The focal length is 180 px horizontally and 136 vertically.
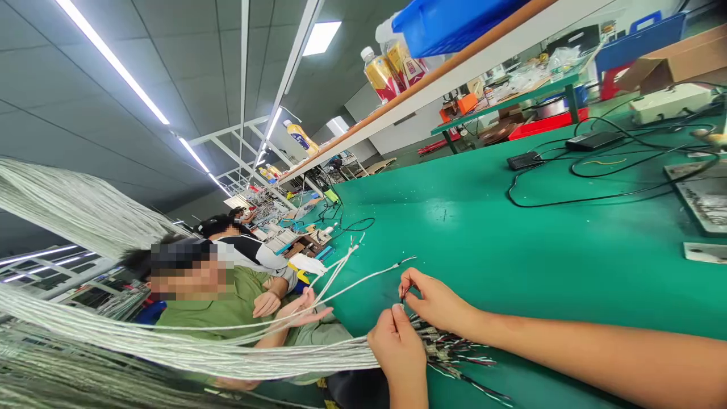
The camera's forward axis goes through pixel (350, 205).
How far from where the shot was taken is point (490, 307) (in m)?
0.609

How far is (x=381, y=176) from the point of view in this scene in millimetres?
1406

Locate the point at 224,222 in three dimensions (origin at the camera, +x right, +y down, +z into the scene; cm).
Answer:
(-84.2, 15.3, 120.0)

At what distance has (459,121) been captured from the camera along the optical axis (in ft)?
6.732

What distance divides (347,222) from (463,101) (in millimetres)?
2289

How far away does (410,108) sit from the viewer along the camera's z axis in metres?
0.331

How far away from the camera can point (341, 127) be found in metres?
0.521

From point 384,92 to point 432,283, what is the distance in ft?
2.009

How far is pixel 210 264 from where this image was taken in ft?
2.132

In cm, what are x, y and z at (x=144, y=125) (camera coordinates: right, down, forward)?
(-256.5, -130.6, 223.4)

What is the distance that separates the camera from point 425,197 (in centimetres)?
75.3

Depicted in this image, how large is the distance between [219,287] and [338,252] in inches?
18.40

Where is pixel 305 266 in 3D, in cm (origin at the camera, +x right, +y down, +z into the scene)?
(-15.9, 28.9, 63.1)

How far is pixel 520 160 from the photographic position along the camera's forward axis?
0.587 metres

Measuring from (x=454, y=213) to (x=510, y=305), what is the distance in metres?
0.450

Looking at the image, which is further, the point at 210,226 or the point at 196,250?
the point at 210,226

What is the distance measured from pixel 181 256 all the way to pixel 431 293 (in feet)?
2.448

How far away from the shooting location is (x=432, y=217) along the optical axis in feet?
1.975

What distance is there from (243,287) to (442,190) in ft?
3.170
